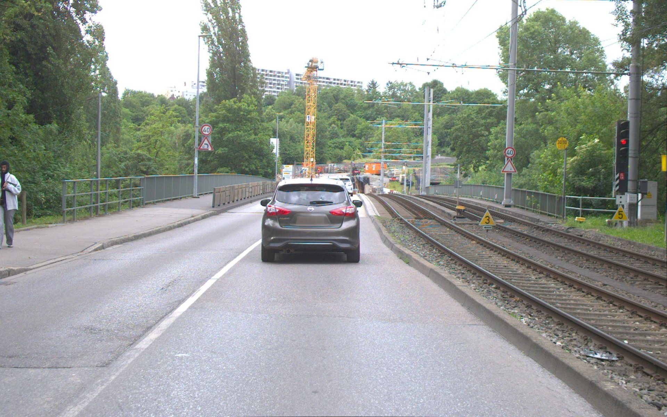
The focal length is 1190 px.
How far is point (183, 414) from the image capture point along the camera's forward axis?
7893mm

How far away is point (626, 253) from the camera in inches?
1159

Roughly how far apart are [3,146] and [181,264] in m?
16.5

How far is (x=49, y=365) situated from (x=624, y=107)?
44.2 meters

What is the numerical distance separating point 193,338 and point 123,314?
84.1 inches

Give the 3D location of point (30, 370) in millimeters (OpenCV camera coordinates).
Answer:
(-2426, 1335, 9609)

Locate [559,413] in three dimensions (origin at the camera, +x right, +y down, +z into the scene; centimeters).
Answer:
(151, 137, 784)

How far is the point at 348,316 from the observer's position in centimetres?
1313

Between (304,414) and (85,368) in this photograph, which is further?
(85,368)

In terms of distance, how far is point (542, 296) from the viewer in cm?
1872

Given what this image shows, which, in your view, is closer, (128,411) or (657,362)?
(128,411)

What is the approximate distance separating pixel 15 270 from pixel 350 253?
19.3ft

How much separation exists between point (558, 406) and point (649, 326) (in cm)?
785

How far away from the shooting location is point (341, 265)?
20.4 m

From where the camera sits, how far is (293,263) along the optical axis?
20735mm

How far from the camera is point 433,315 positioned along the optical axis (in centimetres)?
1335

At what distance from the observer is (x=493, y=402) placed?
8.21m

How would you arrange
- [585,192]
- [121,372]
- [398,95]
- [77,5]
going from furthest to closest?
[398,95] > [585,192] > [77,5] > [121,372]

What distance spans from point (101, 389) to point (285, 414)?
175 cm

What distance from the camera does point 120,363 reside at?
999cm

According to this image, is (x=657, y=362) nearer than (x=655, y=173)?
Yes

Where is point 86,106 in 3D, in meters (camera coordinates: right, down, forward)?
(-9.38, -3.72, 45.56)

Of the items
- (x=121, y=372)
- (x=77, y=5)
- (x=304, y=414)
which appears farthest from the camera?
(x=77, y=5)
